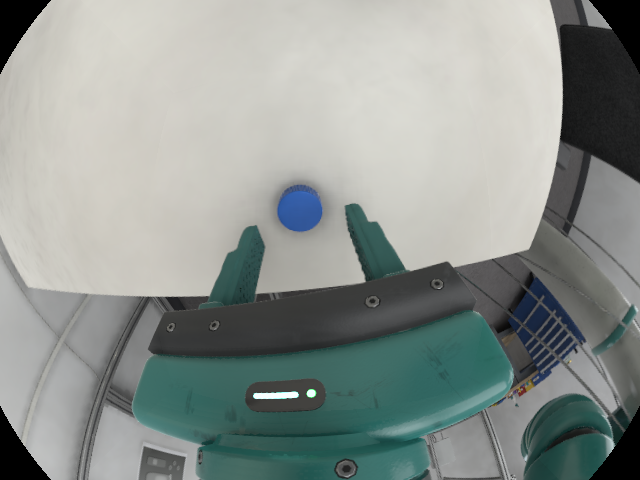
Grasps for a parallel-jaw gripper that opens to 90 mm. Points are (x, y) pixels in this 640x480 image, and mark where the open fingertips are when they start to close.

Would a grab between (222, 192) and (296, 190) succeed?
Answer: No

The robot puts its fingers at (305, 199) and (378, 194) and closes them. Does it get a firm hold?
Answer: No

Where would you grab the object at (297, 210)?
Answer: [[266, 205], [335, 205]]

